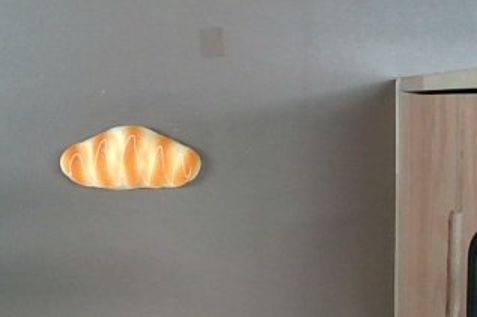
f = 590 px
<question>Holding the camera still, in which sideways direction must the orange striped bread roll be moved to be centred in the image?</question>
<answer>right</answer>
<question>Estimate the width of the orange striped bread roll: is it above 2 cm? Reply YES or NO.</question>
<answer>YES</answer>
